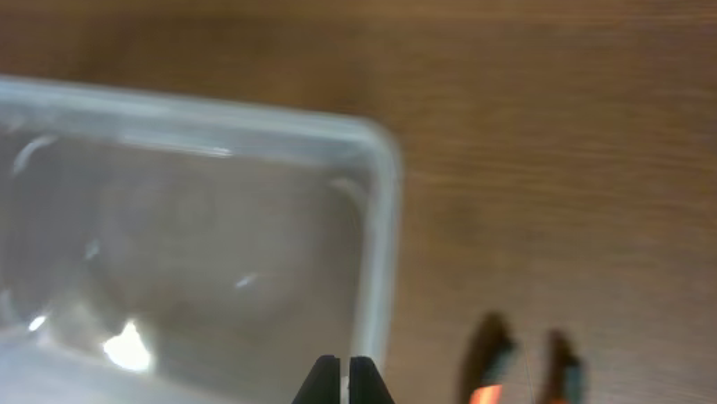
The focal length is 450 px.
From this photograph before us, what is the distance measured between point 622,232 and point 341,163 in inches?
6.36

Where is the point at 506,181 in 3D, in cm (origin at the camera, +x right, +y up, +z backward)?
(8.4, 1.2, -26.0)

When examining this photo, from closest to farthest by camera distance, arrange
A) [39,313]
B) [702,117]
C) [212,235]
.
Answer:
[702,117] < [212,235] < [39,313]

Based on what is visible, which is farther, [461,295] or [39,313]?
[39,313]

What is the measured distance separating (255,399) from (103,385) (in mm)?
118

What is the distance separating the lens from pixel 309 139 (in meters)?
0.28

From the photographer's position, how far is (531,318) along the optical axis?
0.25 meters

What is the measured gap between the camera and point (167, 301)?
0.30 m

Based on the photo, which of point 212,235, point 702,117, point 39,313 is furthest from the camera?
point 39,313

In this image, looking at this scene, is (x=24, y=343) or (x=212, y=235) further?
(x=24, y=343)

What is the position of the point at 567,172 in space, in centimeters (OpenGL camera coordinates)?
(11.6, 1.6, -25.4)

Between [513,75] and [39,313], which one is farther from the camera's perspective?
[39,313]

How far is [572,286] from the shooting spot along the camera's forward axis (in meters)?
0.25

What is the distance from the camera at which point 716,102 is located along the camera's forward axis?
24.1cm

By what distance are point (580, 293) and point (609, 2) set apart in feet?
0.53

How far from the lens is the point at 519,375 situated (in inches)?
10.01

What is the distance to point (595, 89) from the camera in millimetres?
252

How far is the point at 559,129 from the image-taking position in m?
0.26

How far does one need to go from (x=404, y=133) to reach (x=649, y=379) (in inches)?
7.46

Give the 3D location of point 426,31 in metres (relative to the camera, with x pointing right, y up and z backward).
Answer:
(0.040, 0.101, -0.272)

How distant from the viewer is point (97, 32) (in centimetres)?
31.9

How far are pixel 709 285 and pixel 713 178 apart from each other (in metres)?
0.06

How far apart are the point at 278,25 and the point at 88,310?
0.24 m
